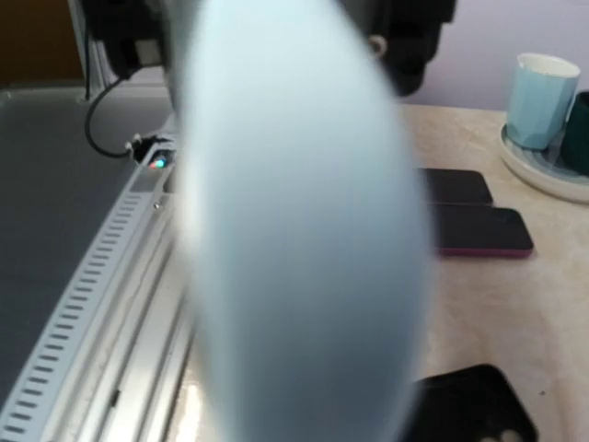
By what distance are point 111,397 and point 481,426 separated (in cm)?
26.8

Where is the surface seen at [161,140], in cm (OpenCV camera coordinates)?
(-17.4, -10.9, 61.8)

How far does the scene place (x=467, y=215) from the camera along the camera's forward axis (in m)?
0.47

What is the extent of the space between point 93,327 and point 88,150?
0.31m

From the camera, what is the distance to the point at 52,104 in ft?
2.35

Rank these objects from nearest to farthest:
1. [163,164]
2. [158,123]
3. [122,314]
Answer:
[122,314]
[163,164]
[158,123]

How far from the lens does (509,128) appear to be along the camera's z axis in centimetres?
58.5

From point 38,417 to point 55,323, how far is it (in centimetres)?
8.9

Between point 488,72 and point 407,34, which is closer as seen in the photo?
point 407,34

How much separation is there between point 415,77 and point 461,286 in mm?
320

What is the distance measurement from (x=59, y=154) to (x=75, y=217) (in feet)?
0.52

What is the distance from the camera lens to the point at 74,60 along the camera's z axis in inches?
39.79

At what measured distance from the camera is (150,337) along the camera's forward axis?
0.37 metres

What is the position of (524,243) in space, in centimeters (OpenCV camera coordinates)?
(23.3, 2.2, 43.8)

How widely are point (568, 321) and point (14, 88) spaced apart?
0.92 metres

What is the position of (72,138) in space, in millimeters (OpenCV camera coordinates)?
(-309, -117, 625)

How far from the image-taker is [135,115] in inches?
26.76

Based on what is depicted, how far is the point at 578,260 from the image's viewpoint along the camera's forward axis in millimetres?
432

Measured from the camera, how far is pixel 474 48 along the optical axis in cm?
68.6

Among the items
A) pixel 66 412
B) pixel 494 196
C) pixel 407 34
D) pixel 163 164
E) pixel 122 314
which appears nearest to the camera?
pixel 407 34

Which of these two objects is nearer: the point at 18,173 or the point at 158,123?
the point at 18,173

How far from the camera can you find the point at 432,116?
671mm

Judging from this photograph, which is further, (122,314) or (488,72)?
(488,72)
